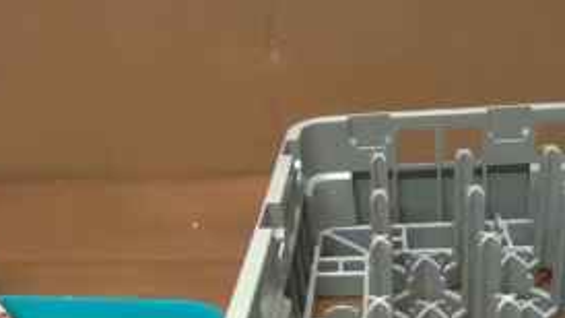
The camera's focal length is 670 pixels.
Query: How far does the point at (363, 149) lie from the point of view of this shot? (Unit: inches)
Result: 18.6
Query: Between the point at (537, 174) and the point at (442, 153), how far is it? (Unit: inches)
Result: 2.7
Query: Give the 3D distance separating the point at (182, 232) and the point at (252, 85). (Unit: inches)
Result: 6.0
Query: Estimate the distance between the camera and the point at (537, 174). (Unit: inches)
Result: 18.2
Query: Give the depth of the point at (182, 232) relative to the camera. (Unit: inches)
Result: 22.1
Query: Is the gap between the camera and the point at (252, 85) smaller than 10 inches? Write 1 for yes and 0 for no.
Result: 0
